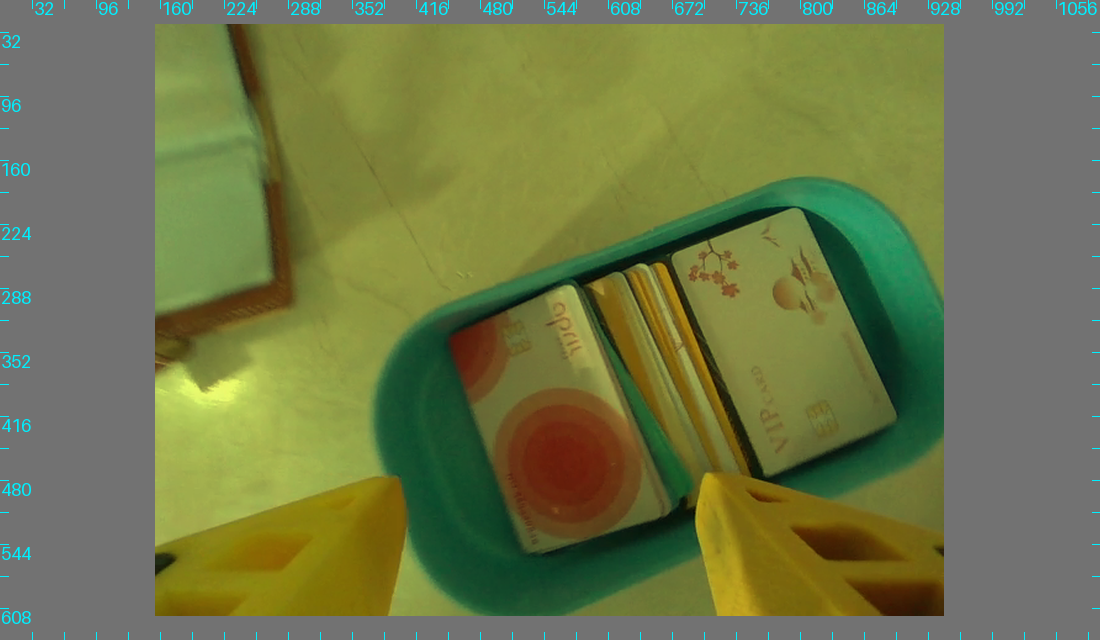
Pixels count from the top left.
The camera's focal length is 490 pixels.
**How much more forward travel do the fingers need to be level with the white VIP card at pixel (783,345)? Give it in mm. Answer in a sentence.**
Depth-wise, along the approach, the white VIP card at pixel (783,345) lies in front of the fingers by 84 mm.

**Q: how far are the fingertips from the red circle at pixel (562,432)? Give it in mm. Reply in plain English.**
Distance from the fingertips to the red circle at pixel (562,432): 78 mm.

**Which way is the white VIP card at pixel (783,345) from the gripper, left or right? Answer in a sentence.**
To bring the tool in line with the white VIP card at pixel (783,345), nudge it right.

